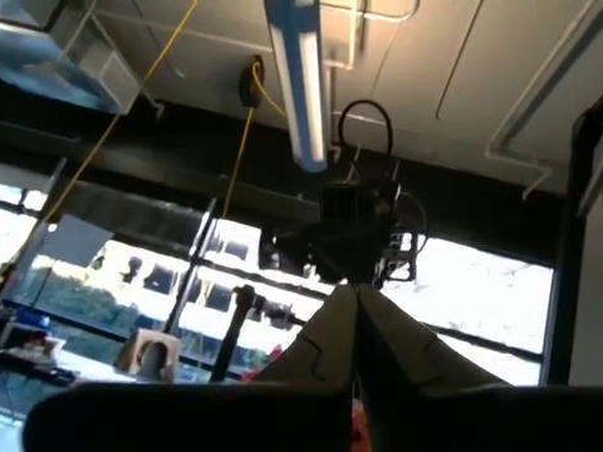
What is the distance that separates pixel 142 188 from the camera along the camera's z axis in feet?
12.488

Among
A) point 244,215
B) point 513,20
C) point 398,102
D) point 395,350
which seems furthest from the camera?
point 244,215

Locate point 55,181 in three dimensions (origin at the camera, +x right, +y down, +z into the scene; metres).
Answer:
(-2.235, -0.406, 3.799)

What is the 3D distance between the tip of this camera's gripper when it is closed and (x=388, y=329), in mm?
32

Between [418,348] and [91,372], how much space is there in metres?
2.452

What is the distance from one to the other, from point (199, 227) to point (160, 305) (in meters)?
0.747

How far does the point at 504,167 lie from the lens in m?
3.517

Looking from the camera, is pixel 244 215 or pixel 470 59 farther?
pixel 244 215

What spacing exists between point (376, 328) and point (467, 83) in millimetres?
3129

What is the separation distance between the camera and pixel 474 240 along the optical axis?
352.2cm

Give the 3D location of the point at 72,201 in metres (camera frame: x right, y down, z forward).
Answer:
(-2.081, -0.222, 3.784)

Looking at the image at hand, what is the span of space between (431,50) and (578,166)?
81.82 inches

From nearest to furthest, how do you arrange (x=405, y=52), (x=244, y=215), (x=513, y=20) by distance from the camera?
1. (x=513, y=20)
2. (x=405, y=52)
3. (x=244, y=215)

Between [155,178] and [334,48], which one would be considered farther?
[155,178]

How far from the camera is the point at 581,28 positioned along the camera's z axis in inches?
85.51

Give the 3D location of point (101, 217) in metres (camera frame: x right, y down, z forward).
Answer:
(-1.798, -0.072, 3.735)

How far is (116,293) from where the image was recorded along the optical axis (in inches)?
140.95

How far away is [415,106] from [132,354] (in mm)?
2833

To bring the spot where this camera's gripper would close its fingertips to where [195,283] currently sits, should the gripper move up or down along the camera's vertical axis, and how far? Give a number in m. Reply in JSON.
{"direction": "down", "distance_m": 0.479}

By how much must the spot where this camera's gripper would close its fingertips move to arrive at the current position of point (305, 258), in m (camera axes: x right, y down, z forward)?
(-0.010, 0.014, 0.325)

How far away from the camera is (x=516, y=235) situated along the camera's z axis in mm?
3513

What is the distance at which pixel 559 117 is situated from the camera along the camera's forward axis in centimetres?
283.5

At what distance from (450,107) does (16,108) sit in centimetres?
397.9

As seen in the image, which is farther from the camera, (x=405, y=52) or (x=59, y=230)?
(x=59, y=230)

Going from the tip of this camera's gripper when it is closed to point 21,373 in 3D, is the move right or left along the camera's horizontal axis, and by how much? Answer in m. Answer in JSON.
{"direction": "left", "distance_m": 1.338}

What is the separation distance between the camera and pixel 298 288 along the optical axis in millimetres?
3592

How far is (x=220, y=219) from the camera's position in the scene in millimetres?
3721
